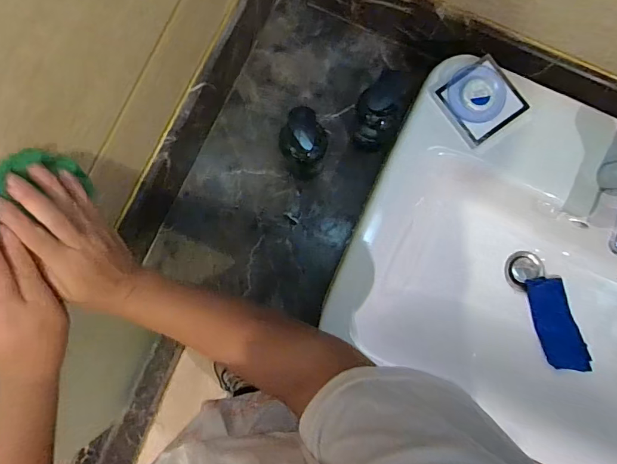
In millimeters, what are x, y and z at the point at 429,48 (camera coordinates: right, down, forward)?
(183, -279, 639)

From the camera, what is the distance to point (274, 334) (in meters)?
0.393

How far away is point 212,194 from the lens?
0.642 metres

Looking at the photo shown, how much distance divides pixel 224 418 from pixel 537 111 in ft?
1.979

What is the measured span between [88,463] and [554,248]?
4.439ft

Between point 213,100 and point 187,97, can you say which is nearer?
point 187,97

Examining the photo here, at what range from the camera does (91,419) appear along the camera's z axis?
1261 millimetres

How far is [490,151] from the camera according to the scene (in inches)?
21.70

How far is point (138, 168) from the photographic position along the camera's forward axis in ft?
1.693

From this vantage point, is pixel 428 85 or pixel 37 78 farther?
pixel 428 85

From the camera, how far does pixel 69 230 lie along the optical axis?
36.8 centimetres

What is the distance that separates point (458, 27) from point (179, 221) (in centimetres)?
48.5

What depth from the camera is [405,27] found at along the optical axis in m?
0.638

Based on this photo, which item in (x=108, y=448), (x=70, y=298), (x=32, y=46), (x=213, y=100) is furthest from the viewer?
(x=108, y=448)

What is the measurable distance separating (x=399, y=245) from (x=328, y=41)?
0.335 meters

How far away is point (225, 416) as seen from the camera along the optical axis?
0.456 meters

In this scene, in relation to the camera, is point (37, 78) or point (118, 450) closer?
point (37, 78)

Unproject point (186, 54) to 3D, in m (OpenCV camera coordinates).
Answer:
(-0.145, -0.211, 0.504)

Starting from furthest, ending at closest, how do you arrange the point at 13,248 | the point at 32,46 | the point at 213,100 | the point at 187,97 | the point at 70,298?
1. the point at 213,100
2. the point at 187,97
3. the point at 70,298
4. the point at 13,248
5. the point at 32,46

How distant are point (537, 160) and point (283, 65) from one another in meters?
0.419

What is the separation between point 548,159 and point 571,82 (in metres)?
0.112

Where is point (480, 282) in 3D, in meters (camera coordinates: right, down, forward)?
(0.279, 0.081, 0.682)

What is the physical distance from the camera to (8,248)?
0.337 meters
